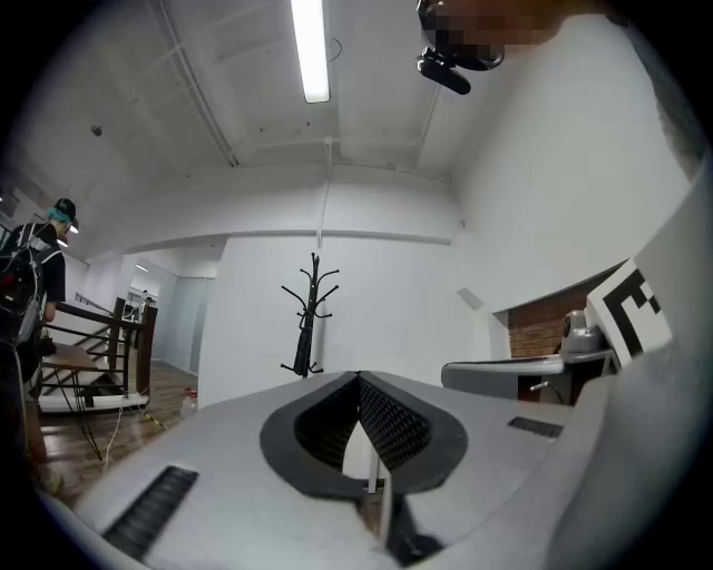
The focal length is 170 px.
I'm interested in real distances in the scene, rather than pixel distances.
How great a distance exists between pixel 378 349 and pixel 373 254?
2.668 feet

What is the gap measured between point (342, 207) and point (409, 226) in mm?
695

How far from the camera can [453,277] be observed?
1.428m

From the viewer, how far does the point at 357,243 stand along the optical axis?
1.536 meters

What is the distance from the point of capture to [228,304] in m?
1.328

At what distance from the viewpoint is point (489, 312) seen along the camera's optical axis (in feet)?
3.795

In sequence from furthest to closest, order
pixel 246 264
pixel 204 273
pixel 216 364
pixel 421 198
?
1. pixel 204 273
2. pixel 421 198
3. pixel 246 264
4. pixel 216 364

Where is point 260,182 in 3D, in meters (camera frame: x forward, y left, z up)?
(1.802, 1.260, 1.339)

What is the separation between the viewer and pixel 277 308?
1.323m

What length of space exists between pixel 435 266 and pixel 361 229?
0.763 meters

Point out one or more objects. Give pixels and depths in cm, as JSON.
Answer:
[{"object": "umbrella", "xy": [302, 342], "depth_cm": 88.1}]

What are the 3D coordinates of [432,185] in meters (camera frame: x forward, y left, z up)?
(1.744, -0.905, 1.197)

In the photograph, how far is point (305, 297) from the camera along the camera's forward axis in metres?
1.358

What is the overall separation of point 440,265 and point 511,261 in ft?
2.013

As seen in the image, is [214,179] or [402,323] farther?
[214,179]

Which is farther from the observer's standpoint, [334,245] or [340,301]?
[334,245]

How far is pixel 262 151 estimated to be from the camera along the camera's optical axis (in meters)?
1.854

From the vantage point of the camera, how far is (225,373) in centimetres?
112.3
